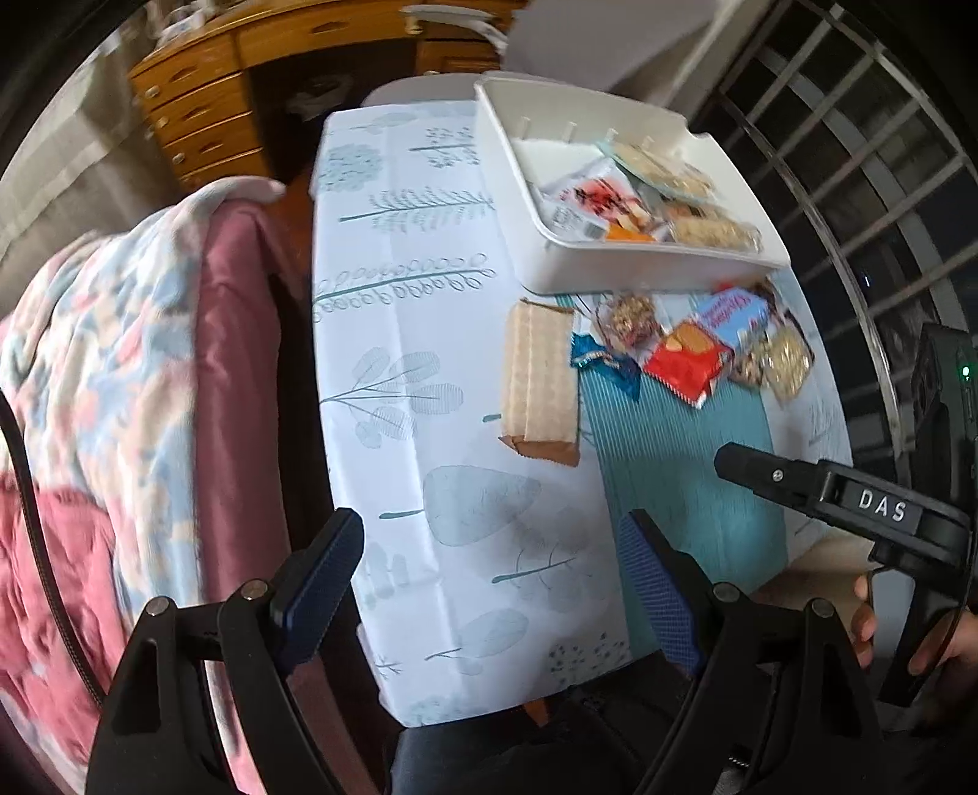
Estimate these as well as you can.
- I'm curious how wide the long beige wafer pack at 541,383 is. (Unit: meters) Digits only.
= 0.060
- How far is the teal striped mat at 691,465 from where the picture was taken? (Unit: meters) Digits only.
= 0.309
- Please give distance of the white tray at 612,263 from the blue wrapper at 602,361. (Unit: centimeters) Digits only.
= 8.0
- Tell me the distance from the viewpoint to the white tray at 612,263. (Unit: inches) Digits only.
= 10.6
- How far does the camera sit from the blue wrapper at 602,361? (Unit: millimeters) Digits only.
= 293
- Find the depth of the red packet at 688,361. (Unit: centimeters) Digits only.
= 28.0
